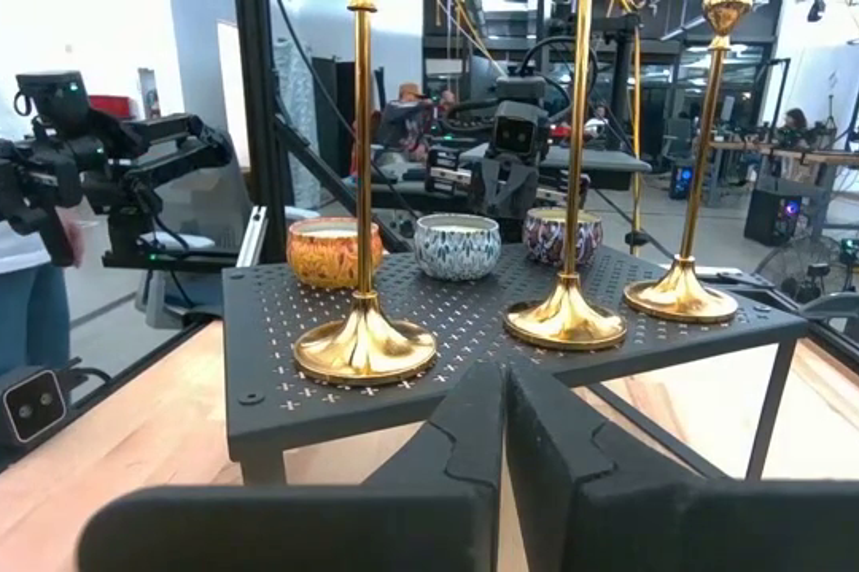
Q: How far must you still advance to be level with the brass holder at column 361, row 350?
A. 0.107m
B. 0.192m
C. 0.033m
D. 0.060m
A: A
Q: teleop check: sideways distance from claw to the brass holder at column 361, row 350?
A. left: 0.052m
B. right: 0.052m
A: A
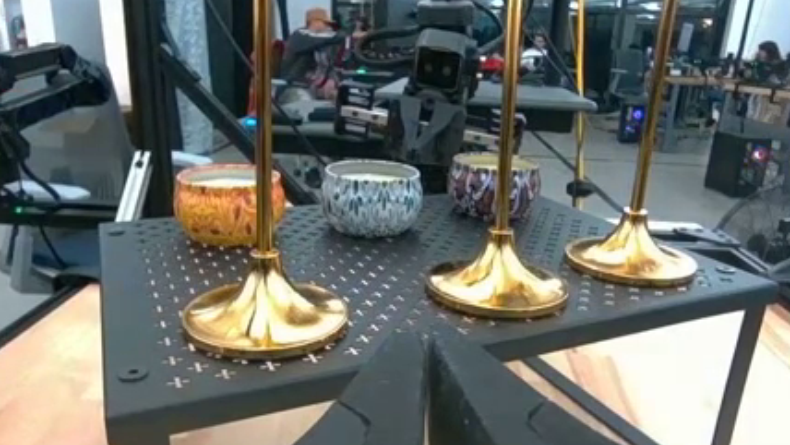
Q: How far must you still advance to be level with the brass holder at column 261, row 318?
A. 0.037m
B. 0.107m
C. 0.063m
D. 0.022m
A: B
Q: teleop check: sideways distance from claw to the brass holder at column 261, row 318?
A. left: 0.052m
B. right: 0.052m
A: A
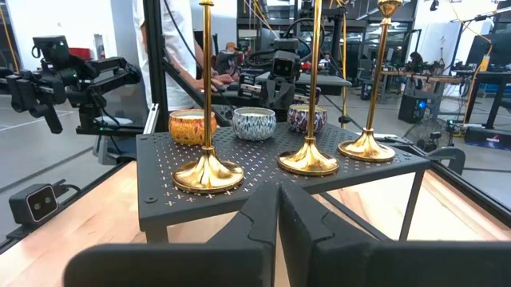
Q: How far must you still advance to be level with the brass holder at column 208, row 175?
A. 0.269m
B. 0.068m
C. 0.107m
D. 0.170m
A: C
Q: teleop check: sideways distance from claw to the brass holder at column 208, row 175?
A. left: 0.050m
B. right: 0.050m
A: A
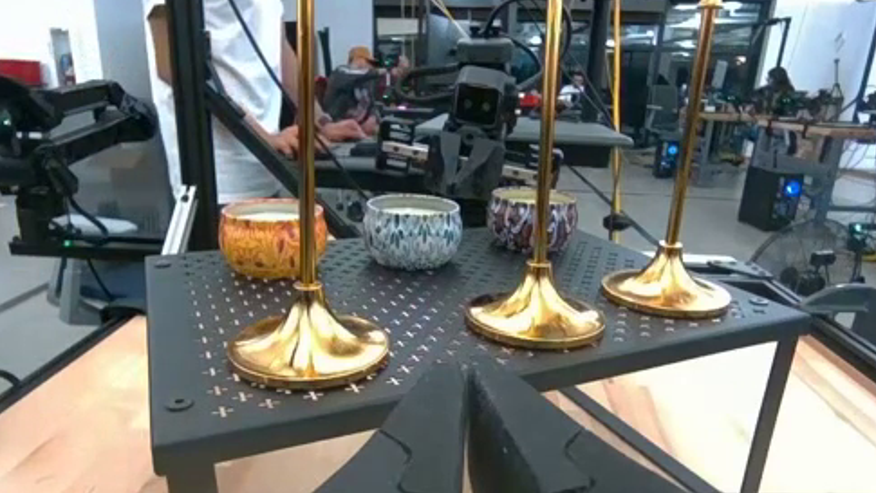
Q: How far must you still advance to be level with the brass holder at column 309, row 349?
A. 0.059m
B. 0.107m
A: B
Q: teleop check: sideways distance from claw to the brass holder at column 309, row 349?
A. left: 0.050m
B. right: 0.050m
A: A
